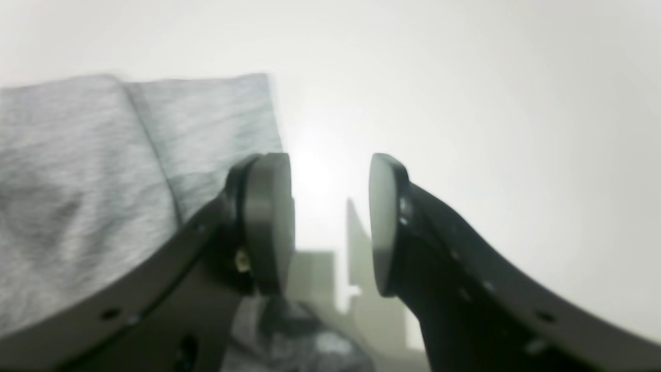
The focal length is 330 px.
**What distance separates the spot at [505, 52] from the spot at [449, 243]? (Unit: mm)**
179 mm

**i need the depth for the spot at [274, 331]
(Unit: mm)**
167 mm

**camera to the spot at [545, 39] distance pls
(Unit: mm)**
203 mm

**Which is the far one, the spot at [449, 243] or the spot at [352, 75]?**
the spot at [352, 75]

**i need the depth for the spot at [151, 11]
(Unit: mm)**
188 mm

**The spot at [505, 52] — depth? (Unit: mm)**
200 mm

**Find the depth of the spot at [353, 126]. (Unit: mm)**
186 mm

